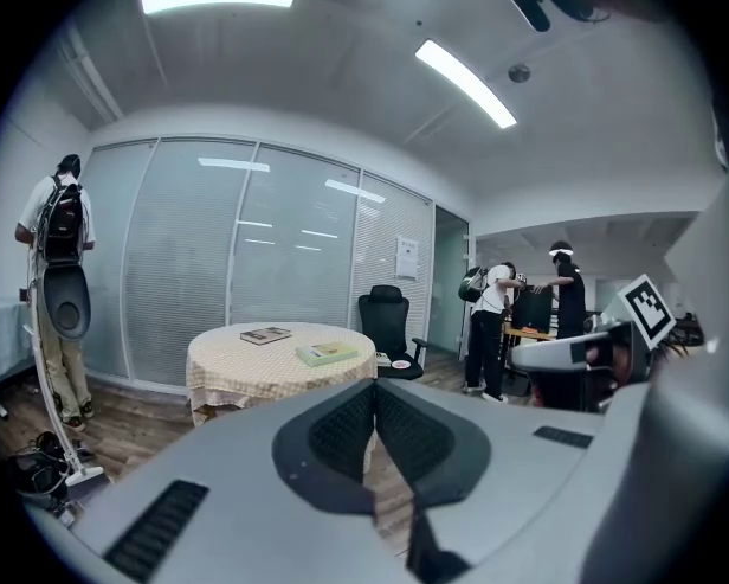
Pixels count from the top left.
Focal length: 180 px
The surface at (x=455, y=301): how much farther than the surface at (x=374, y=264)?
88 centimeters
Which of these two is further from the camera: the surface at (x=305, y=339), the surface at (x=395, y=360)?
the surface at (x=395, y=360)
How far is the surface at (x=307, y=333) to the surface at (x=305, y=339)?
14 centimeters
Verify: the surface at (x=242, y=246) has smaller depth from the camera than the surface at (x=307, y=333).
no
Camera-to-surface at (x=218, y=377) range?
45 centimeters
